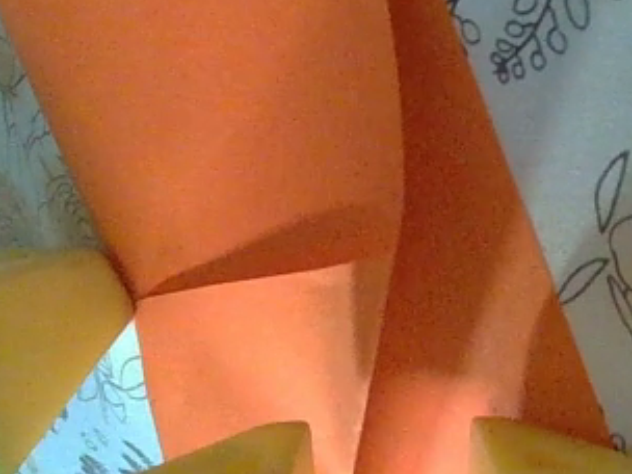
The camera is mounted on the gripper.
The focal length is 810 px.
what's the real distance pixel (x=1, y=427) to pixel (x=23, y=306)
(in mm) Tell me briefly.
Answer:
Roughly 19mm.
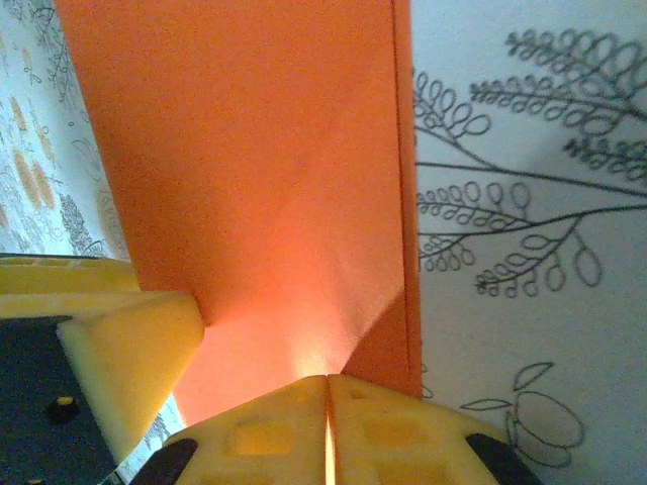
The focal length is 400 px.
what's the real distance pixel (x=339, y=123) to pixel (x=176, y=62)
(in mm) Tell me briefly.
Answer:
Roughly 48mm.
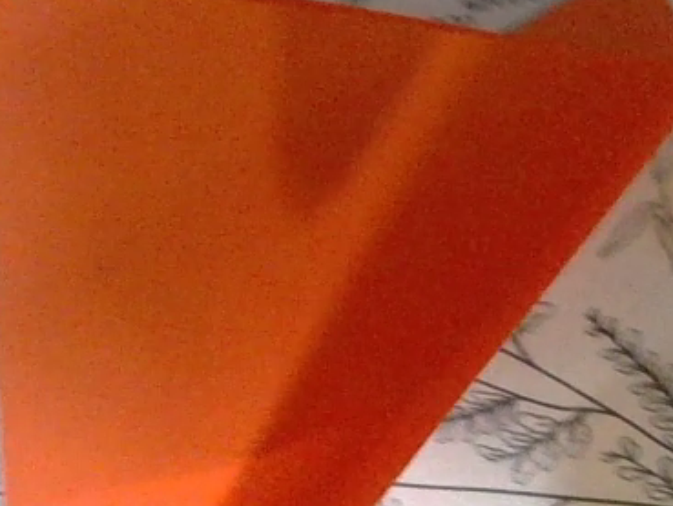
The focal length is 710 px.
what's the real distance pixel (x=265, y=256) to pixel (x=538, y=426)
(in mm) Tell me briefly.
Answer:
Roughly 46mm.
